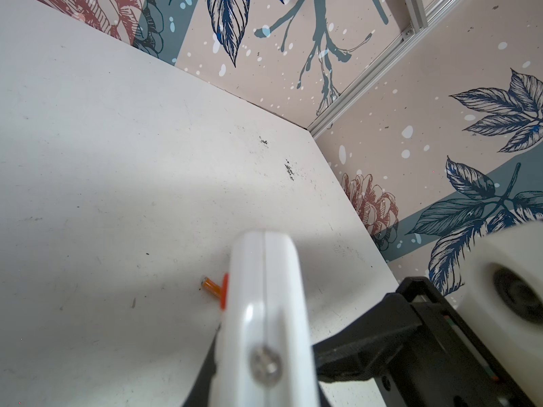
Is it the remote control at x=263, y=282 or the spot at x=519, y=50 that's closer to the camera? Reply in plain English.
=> Out of the remote control at x=263, y=282 and the spot at x=519, y=50, closest to the camera is the remote control at x=263, y=282.
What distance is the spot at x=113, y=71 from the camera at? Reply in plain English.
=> The spot at x=113, y=71 is at a depth of 32.6 cm.
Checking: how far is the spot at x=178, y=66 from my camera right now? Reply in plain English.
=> The range from the camera to the spot at x=178, y=66 is 49.6 cm.
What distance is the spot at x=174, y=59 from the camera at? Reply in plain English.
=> Measured from the camera, the spot at x=174, y=59 is 48.2 cm away.
